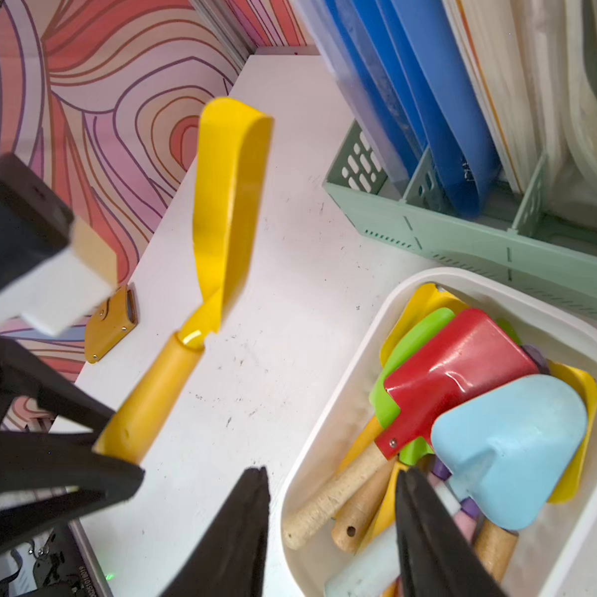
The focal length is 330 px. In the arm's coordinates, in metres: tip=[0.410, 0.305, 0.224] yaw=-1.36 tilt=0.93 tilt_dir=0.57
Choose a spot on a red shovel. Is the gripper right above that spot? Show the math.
Red shovel: at (469, 359)
Spot straight below the gripper: (441, 464)
Error right in the image ≈ 0.027 m
Error up in the image ≈ 0.063 m
Image right, in the arm's axes = (cos(yaw), sin(yaw)) = (cos(-1.36), sin(-1.36)) = (0.209, -0.978)
Image up, in the arm's axes = (-sin(yaw), cos(yaw)) = (0.978, 0.209)
Move = error right * image right + error up * image up = 0.027 * (0.209, -0.978) + 0.063 * (0.978, 0.209) = (0.067, -0.013) m
Target = tip + move = (0.410, 0.305) + (0.067, -0.013) = (0.477, 0.292) m
Length of the move = sqrt(0.067^2 + (-0.013)^2) = 0.068 m
Lined up (within 0.02 m)? 0.068 >= 0.02, so no
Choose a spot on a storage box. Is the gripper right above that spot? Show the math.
Storage box: at (565, 337)
Spot straight below the gripper: (441, 464)
Error right in the image ≈ 0.087 m
Error up in the image ≈ 0.073 m
Image right, in the arm's axes = (cos(yaw), sin(yaw)) = (cos(-1.36), sin(-1.36)) = (0.209, -0.978)
Image up, in the arm's axes = (-sin(yaw), cos(yaw)) = (0.978, 0.209)
Move = error right * image right + error up * image up = 0.087 * (0.209, -0.978) + 0.073 * (0.978, 0.209) = (0.090, -0.070) m
Target = tip + move = (0.410, 0.305) + (0.090, -0.070) = (0.500, 0.235) m
Length of the move = sqrt(0.090^2 + (-0.070)^2) = 0.114 m
Lined up (within 0.02 m)? 0.114 >= 0.02, so no
